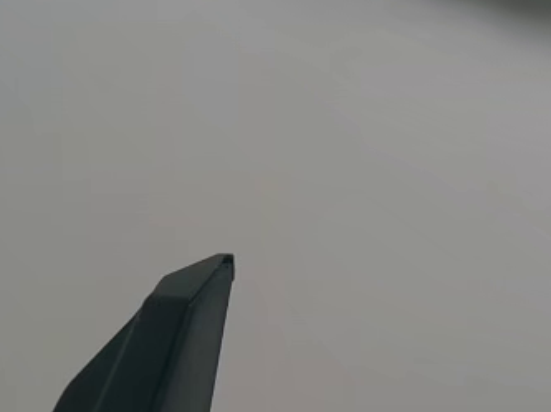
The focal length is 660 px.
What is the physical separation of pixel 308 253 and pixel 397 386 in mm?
71

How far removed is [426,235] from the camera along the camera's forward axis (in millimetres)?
284

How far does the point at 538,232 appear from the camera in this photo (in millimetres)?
283

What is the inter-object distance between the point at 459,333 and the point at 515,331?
23 mm

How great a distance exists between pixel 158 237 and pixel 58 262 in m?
0.04

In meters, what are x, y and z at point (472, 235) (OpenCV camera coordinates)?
(0.088, 0.013, 0.283)

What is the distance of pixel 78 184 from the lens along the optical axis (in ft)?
1.02

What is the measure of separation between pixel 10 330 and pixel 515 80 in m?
0.28

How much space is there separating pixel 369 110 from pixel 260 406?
17.1 centimetres

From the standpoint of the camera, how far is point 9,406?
237 mm

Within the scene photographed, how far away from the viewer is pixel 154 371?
3.54 inches

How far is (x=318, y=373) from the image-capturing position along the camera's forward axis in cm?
24.3

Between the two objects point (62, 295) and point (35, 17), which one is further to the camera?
point (35, 17)

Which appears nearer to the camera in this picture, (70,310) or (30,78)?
(70,310)

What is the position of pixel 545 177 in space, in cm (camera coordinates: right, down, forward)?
(13.1, -1.4, 30.6)

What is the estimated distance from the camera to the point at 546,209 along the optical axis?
0.958 ft

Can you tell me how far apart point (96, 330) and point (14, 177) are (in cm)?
9.9

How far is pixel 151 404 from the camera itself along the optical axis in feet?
0.28

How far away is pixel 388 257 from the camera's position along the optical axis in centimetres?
27.7

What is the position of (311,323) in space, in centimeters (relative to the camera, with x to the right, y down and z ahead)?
(1.5, 4.7, 25.8)
